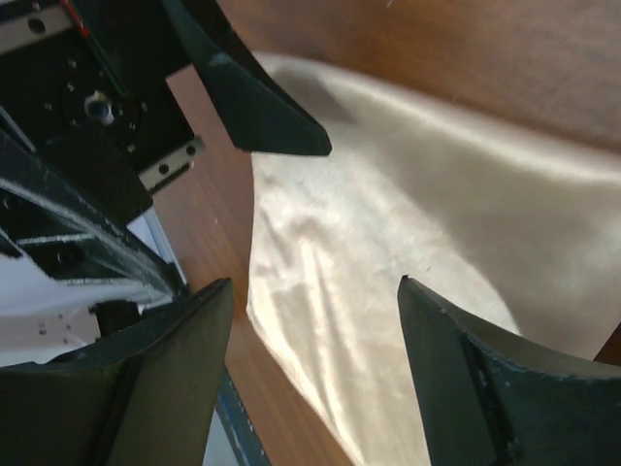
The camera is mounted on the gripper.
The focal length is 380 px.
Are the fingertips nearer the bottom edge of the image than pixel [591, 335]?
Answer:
No
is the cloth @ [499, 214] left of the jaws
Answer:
No
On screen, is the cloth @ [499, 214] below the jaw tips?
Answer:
No
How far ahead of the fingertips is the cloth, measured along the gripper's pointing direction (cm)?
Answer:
2.0
